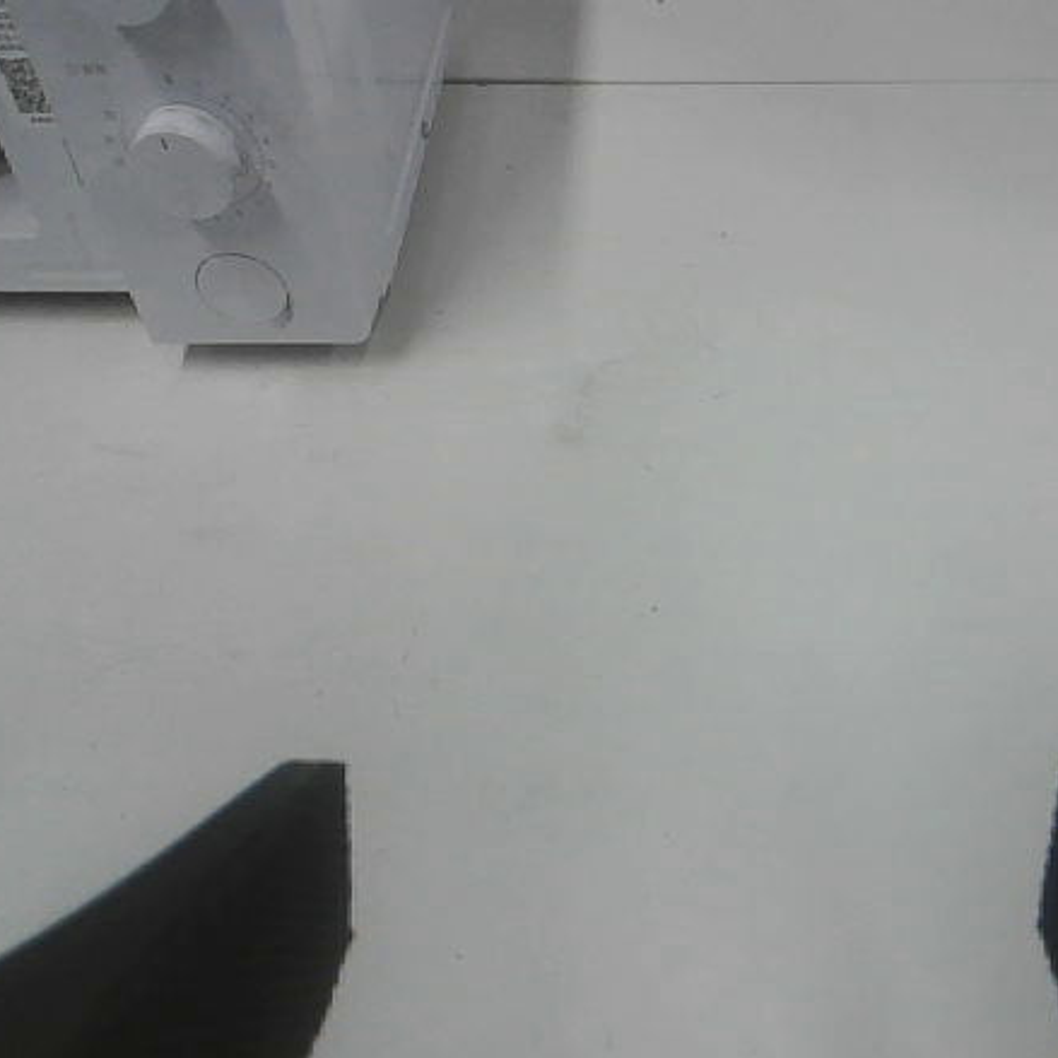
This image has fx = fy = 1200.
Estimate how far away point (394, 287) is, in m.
0.565
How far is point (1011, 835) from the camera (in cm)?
38.7
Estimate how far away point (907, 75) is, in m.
0.692
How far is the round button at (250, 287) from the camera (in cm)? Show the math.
Physical size: about 3.5 cm
Endpoints: (198, 287), (285, 287)
Size in pixels = 285 - 198 = 87 px
Distance = focal length * physical size / size in pixels = 1200 * 3.5 / 87 = 48.3 cm
